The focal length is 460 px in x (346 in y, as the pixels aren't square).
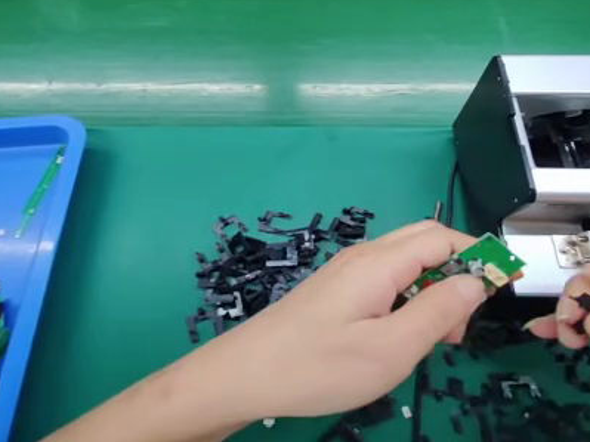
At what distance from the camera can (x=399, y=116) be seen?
420 mm

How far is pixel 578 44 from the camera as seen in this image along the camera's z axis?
0.44 meters

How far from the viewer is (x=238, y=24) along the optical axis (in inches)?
19.11

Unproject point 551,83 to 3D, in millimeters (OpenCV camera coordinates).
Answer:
(154, -104, 249)

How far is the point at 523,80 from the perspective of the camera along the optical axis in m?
0.25

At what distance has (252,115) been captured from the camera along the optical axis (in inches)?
17.18

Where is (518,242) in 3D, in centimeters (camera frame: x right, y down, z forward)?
(13.9, 1.7, 29.8)

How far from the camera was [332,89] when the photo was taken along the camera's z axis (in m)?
0.44

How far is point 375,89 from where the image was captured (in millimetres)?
437

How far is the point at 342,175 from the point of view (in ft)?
1.33

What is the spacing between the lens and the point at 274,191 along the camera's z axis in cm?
40.7
